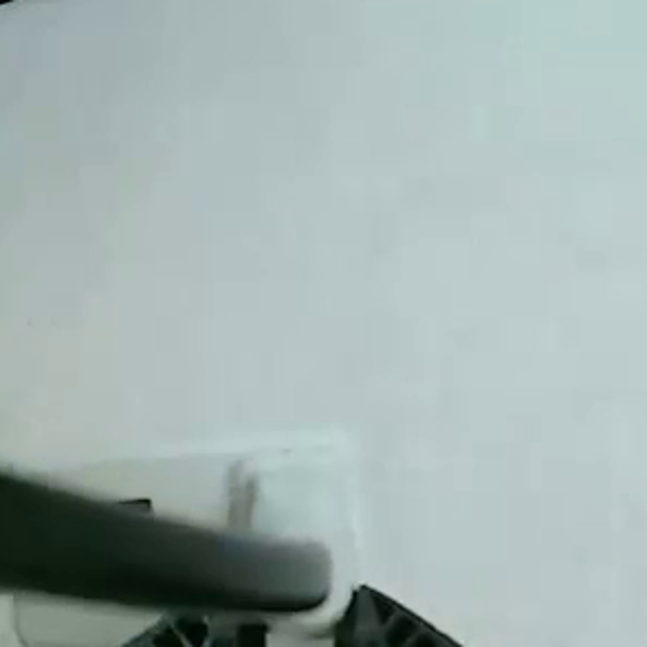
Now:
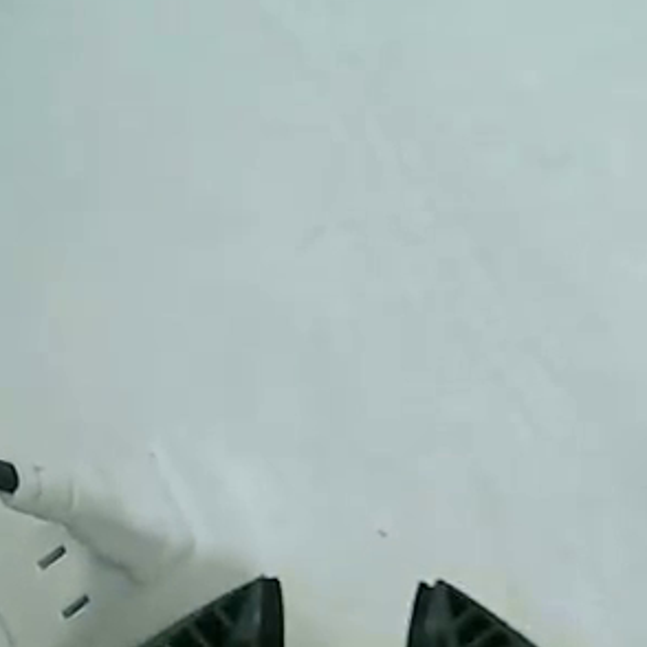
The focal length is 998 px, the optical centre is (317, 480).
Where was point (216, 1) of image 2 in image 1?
[640, 55]
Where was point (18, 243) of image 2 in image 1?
[368, 211]
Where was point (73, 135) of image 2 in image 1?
[454, 130]
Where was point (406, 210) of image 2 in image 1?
out of view
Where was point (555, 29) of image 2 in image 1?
out of view
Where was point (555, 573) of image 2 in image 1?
out of view
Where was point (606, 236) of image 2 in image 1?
out of view
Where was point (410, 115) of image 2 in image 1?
out of view
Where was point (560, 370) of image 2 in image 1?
out of view
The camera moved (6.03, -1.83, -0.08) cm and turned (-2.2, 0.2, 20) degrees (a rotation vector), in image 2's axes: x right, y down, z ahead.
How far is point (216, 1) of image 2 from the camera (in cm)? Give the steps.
Match in image 1: (640, 55)
Lens distortion: small
With the camera's turn undone = (640, 55) rotated by (2.2, -0.2, -20) degrees = (468, -77)
Disparity in x = 468 - 216 = 252 px
Pixels from centre = 468 - 317 = 151 px
Depth = (focal length * move right - pixels from centre * move ahead) / disparity = (998 * 6.03 - 151 * (-0.08)) / 252 = (6017.94 - (-12.08)) / 252 = 6030.02 / 252 = 23.9 cm
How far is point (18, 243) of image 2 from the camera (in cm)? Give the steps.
Match in image 1: (368, 211)
Lens distortion: small
With the camera's turn undone = (368, 211) rotated by (2.2, -0.2, -20) degrees = (262, 170)
Disparity in x = 262 - 18 = 244 px
Pixels from centre = 262 - 317 = -55 px
Depth = (focal length * move right - pixels from centre * move ahead) / disparity = (998 * 6.03 - (-55) * (-0.08)) / 244 = (6017.94 - 4.4) / 244 = 6013.54 / 244 = 24.6 cm
